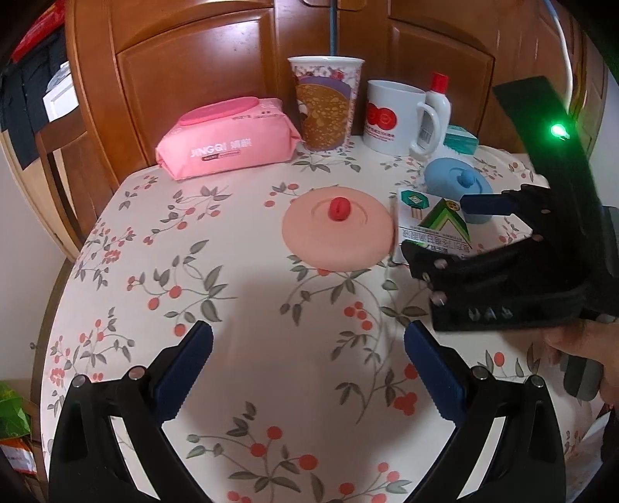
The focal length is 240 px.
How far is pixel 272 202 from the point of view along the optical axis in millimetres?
227

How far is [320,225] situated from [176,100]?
28.6cm

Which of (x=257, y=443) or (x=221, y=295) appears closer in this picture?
(x=257, y=443)

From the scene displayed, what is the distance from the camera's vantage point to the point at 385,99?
234mm

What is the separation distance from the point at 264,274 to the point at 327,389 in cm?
9.3

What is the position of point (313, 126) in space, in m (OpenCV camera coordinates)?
(0.008, -0.157, 0.254)

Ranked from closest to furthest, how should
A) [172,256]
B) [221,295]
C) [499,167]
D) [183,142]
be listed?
[221,295], [172,256], [183,142], [499,167]

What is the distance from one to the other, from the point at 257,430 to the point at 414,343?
9.7cm

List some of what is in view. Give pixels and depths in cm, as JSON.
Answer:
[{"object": "white mug", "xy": [395, 116], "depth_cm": 24.5}, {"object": "pink wipes pack", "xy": [228, 139], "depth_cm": 23.2}, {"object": "peach lid", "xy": [337, 232], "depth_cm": 18.3}, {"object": "tall paper cup", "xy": [325, 105], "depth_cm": 22.6}, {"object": "teal box", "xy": [460, 141], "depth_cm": 29.8}, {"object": "red cap", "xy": [439, 83], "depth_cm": 22.5}]

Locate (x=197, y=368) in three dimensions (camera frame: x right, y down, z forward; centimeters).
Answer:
(-4.8, 4.9, 8.8)

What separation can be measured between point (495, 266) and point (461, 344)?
0.072 metres

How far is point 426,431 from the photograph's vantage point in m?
0.098

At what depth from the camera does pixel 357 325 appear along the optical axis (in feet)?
0.479

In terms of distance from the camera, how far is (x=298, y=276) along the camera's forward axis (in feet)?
0.562

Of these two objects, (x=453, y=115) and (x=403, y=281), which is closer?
(x=403, y=281)

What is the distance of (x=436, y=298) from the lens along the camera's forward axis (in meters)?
0.105

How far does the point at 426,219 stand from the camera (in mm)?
179

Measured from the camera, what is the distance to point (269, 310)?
155 mm
